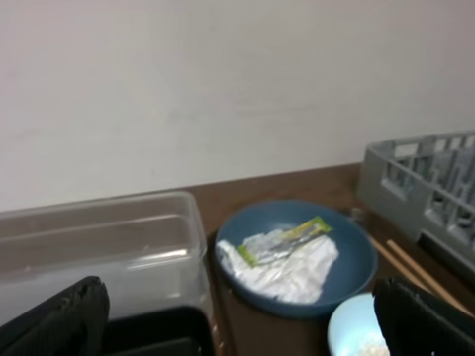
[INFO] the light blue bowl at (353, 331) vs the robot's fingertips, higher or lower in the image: lower
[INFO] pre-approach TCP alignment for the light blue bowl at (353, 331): 0.120 meters right, then 0.219 meters down
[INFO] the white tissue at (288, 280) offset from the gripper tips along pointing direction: 0.225 meters
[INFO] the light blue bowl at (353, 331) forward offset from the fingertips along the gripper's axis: 0.159 meters
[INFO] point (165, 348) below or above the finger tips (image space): below
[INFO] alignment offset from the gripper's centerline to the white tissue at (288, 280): 0.060 meters right, then 0.210 meters down
